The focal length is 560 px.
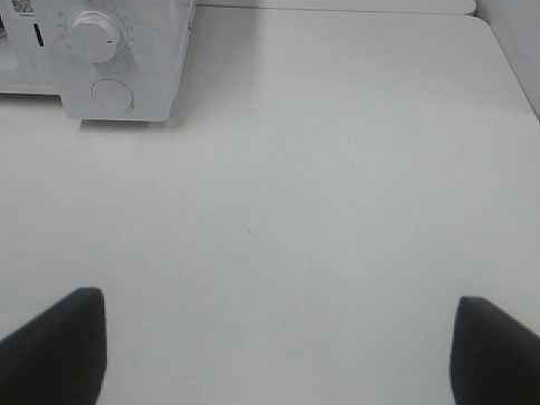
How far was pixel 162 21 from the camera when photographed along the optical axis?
0.470 metres

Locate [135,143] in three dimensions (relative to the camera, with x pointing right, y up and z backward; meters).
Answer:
(-0.124, 0.055, -0.519)

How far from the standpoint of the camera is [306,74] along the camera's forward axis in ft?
1.958

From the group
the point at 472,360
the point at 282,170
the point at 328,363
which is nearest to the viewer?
the point at 472,360

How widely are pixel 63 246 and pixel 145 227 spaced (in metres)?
0.063

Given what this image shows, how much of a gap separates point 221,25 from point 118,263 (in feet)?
1.152

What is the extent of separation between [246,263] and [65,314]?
33.0cm

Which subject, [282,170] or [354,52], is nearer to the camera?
[282,170]

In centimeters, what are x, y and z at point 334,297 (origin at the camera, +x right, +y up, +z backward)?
(4.7, -6.9, -40.8)

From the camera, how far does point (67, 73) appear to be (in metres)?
0.480

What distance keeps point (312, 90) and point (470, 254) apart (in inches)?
9.43

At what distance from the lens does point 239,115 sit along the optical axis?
0.548 m

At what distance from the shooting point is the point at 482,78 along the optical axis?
1.957 feet

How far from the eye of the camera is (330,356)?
1.236 feet

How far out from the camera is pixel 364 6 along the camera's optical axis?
697mm

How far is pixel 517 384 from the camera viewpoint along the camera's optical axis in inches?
3.92

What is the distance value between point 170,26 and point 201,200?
163mm

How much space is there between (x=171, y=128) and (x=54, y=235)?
0.151 metres

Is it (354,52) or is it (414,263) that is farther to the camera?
(354,52)

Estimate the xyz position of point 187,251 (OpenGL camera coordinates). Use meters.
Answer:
(-0.063, -0.038, -0.435)

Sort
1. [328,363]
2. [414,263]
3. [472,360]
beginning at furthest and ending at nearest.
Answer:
[414,263] → [328,363] → [472,360]

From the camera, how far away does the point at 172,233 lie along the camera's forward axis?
1.467 ft

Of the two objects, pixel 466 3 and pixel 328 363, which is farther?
pixel 466 3
